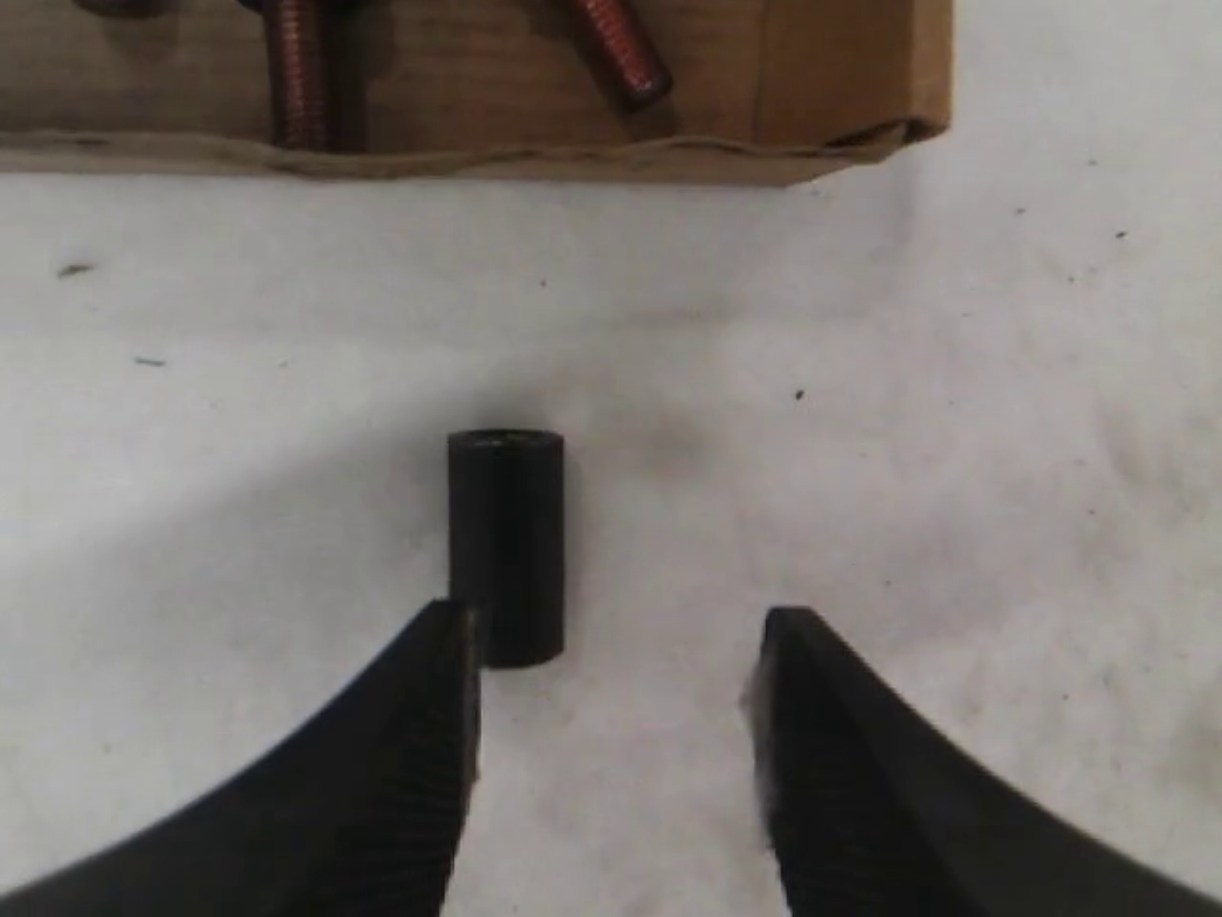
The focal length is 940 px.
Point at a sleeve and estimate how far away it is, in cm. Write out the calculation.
Location: (506, 545)
Edges: (449, 548), (564, 548)
Span in pixels = 564 - 449 = 115 px
Physical span ≈ 1.7 cm
Distance from the camera = focal length × physical span / span in pixels = 940 × 1.7 / 115 = 13.9 cm
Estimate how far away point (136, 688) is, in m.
0.142
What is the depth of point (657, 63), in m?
0.144
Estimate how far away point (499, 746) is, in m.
0.155
